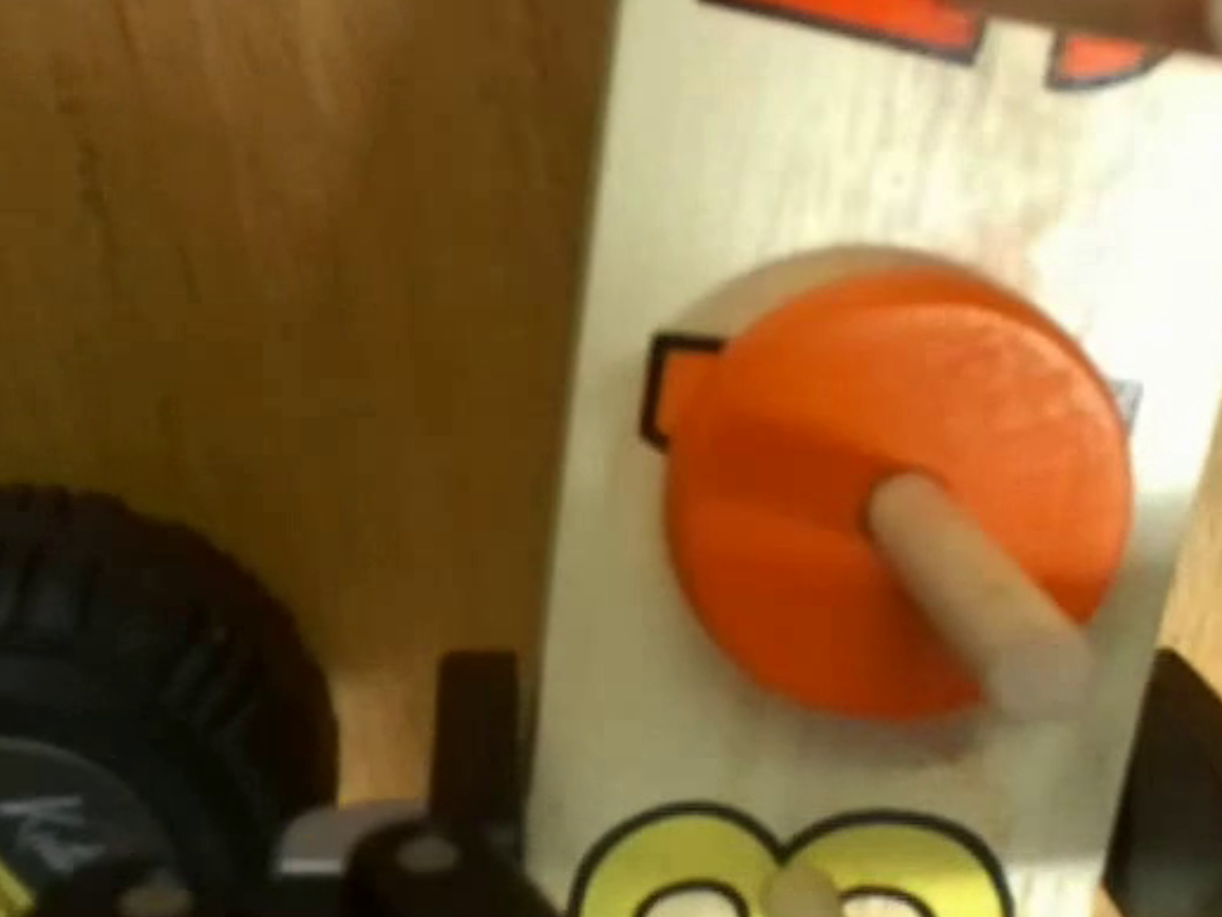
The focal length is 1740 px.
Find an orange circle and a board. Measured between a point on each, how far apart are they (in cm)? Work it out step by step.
Orange circle: pixel (905, 373), depth ~ 13.8 cm
Board: pixel (853, 129), depth ~ 13.7 cm
Offset in the image plane ~ 2.0 cm
Depth offset = 13.8 - 13.7 = 0.1 cm
Distance = sqrt(offset in the image plane**2 + depth offset**2) = sqrt(2.0**2 + 0.1**2) = 2.0 cm
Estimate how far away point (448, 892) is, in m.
0.118
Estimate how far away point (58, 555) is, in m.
0.168
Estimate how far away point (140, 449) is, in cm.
19.3
